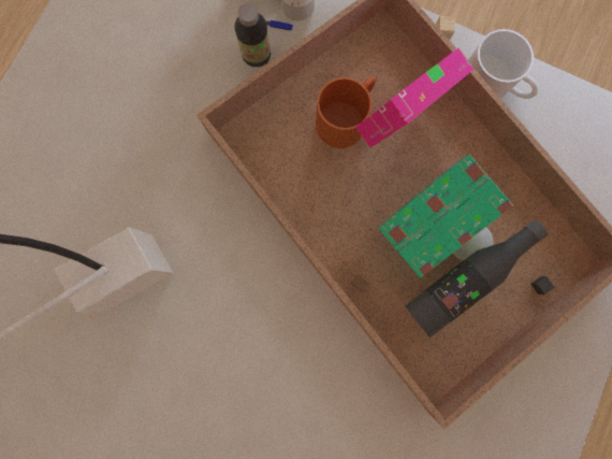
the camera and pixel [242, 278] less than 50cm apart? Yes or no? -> No.
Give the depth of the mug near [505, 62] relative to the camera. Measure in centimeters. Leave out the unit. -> 78.7
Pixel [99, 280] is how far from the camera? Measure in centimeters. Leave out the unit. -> 63.7
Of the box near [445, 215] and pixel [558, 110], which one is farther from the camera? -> pixel [558, 110]
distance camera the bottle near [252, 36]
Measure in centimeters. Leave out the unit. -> 70.0
